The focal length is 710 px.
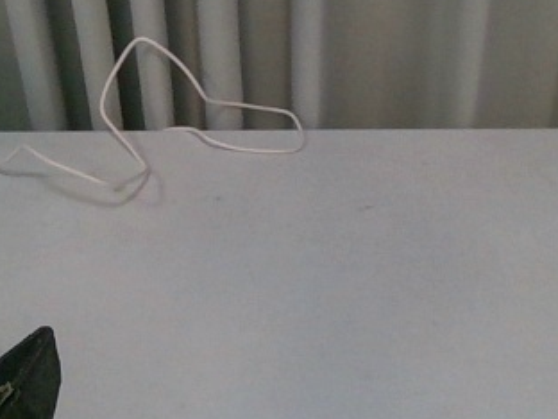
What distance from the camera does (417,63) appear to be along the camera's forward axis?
62.0cm

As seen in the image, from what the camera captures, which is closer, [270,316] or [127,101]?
[270,316]

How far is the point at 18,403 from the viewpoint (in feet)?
0.28

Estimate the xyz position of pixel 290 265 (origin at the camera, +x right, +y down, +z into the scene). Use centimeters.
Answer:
(0.7, 3.4, 43.9)

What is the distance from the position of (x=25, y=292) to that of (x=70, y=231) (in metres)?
0.06

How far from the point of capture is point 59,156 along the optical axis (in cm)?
55.8

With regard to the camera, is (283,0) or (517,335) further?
(283,0)

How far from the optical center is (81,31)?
1.879 feet

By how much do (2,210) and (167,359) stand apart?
0.644 feet

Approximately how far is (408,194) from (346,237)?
0.238ft

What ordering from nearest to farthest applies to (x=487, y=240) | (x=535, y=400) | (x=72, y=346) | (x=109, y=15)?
1. (x=535, y=400)
2. (x=72, y=346)
3. (x=487, y=240)
4. (x=109, y=15)

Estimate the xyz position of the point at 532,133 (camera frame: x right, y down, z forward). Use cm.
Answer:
(21.1, -6.4, 59.1)

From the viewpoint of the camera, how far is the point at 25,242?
462mm

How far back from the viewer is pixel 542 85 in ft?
2.08

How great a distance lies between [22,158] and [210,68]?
0.543 feet

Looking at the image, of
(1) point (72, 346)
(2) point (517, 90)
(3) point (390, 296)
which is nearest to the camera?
(1) point (72, 346)

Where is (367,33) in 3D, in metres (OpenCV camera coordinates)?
(0.075, -0.150, 0.601)

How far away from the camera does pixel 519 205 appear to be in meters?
0.49

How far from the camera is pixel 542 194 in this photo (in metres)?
0.51

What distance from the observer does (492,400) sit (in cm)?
34.8

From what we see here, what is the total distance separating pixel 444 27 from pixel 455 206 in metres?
0.18

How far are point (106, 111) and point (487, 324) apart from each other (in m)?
0.36

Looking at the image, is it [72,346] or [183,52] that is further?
[183,52]
